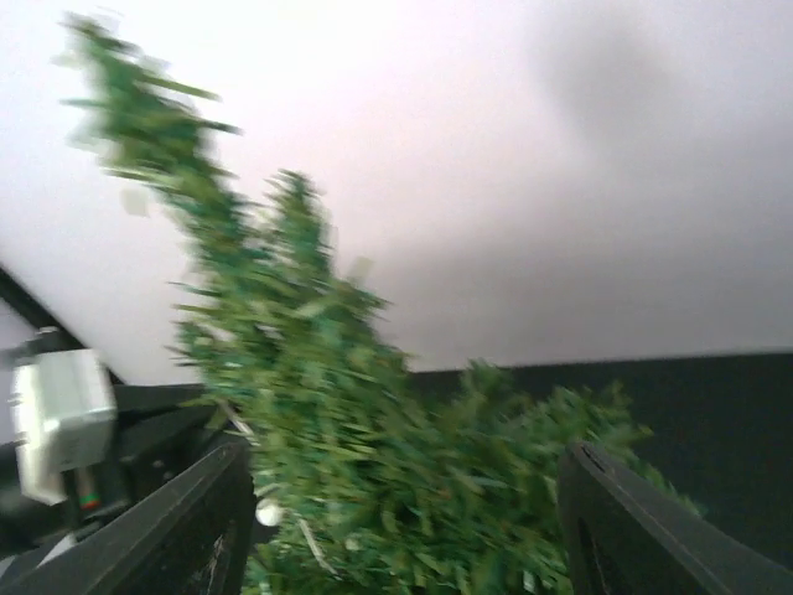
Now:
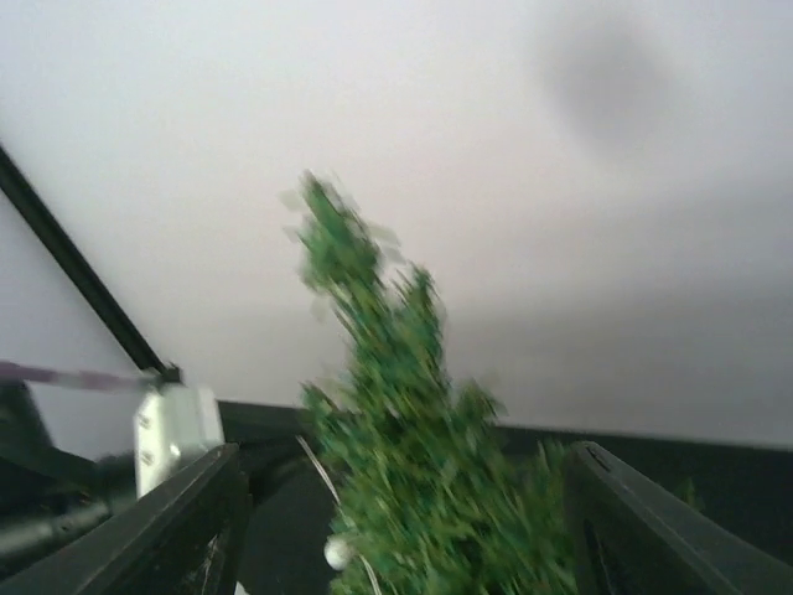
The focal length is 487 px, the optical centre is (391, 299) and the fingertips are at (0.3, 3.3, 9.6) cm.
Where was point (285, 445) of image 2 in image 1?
[203, 409]
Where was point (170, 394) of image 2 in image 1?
[44, 364]
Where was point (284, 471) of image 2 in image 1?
[207, 436]
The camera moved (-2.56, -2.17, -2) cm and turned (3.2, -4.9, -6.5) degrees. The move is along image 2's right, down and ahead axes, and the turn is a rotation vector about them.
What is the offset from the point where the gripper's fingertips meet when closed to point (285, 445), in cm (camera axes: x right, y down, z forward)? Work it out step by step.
In image 1: (203, 409)
Lens distortion: small
Corrected for the turn = (203, 409) rotated by (-3.2, 4.9, 6.5) degrees = (235, 415)
Shift in x = 235 - 285 = -50 px
Pixels from centre = 235 - 391 = -156 px
Depth = (focal length * move right - pixels from centre * move ahead) / shift = (487 * (-2.56) - (-156) * (-2)) / (-50) = (-1246.72 - 312) / (-50) = -1558.72 / (-50) = 31.2 cm
Right of the camera = (x - centre x) * depth / focal length = (285 - 391) * 31.2 / 487 = -6.8 cm
Down from the camera = (y - centre y) * depth / focal length = (445 - 299) * 31.2 / 487 = 9.4 cm
Offset = (right, down, depth) - fingertips = (-6.8, 9.4, 31.2) - (0.3, 3.3, 9.6) = (-7.1, 6.1, 21.6) cm
Between the fingers? no
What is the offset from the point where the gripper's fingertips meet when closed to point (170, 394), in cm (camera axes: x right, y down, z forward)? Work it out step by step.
In image 1: (44, 364)
Lens distortion: small
Corrected for the turn = (44, 364) rotated by (-3.2, 4.9, 6.5) degrees = (95, 352)
Shift in x = 95 - 170 = -75 px
Pixels from centre = 95 - 391 = -296 px
Depth = (focal length * move right - pixels from centre * move ahead) / shift = (487 * (-2.56) - (-296) * (-2)) / (-75) = (-1246.72 - 592) / (-75) = -1838.72 / (-75) = 24.5 cm
Right of the camera = (x - centre x) * depth / focal length = (170 - 391) * 24.5 / 487 = -11.1 cm
Down from the camera = (y - centre y) * depth / focal length = (394 - 299) * 24.5 / 487 = 4.8 cm
Offset = (right, down, depth) - fingertips = (-11.1, 4.8, 24.5) - (0.3, 3.3, 9.6) = (-11.4, 1.5, 14.9) cm
Between the fingers? no
